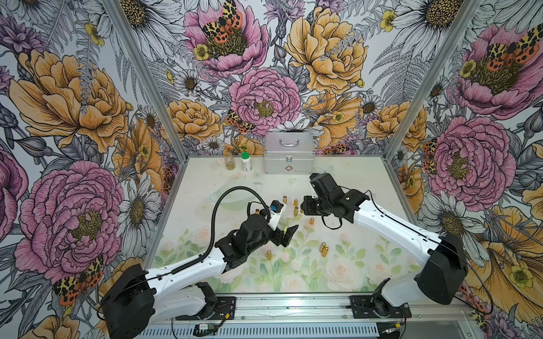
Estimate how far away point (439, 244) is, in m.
0.442
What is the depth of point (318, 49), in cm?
85.1
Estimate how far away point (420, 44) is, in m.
0.835
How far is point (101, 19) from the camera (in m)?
0.693
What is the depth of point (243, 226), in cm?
58.8
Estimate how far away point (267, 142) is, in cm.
109.3
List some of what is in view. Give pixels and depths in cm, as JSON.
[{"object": "white bottle green cap", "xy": [245, 158], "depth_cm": 111.3}]
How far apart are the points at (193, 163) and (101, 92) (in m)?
0.575
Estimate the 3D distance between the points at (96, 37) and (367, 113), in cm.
109.4
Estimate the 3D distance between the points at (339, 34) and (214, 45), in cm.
48.0
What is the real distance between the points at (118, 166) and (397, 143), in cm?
130.7
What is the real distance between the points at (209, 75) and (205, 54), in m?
0.080
